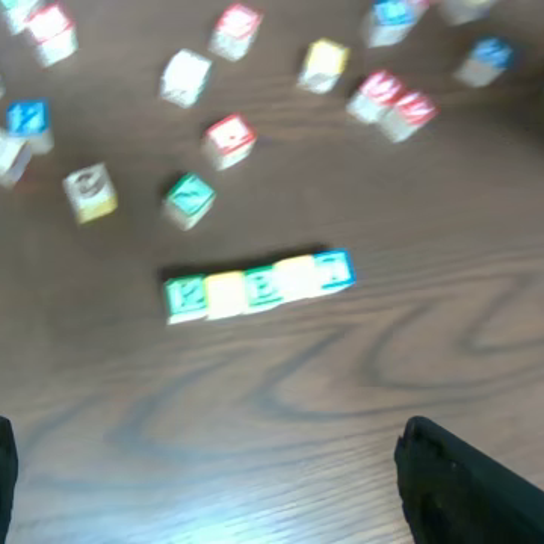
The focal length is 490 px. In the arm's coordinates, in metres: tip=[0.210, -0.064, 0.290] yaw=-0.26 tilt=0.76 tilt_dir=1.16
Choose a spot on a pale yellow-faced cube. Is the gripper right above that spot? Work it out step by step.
Pale yellow-faced cube: at (224, 284)
Where the gripper would land: (147, 424)
Error right in the picture ≈ 0.054 m
Error up in the picture ≈ 0.107 m
Picture right, in the arm's axes = (cos(yaw), sin(yaw)) = (cos(-0.26), sin(-0.26)) = (0.966, -0.257)
Picture up, in the arm's axes = (-sin(yaw), cos(yaw)) = (0.257, 0.966)
Move = error right × picture right + error up × picture up = 0.054 × (0.966, -0.257) + 0.107 × (0.257, 0.966) = (0.080, 0.089) m
Goal = tip + move = (0.210, -0.064) + (0.080, 0.089) = (0.290, 0.025) m
Distance to move = √(0.080² + 0.089²) = 0.120 m
Lined up (within 0.02 m)? 0.120 ≥ 0.02, so no
